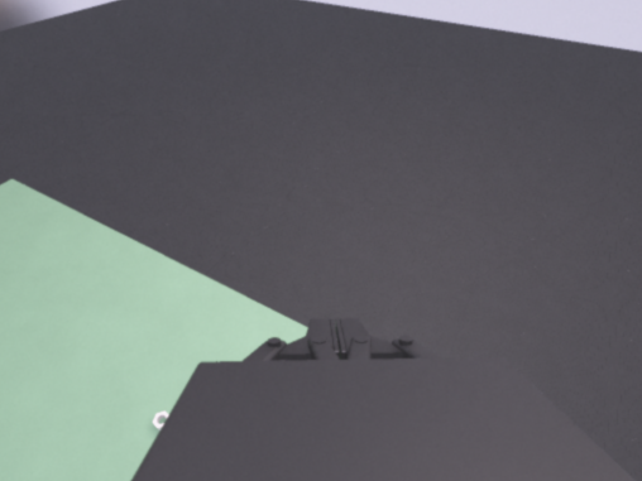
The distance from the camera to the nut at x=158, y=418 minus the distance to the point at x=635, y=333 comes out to -89.4 centimeters.
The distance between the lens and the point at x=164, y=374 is 45.5 centimeters.
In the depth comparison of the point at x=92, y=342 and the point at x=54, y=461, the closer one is the point at x=54, y=461.
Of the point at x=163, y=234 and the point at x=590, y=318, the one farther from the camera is the point at x=163, y=234.
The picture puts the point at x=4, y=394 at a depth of 43.2 centimeters.
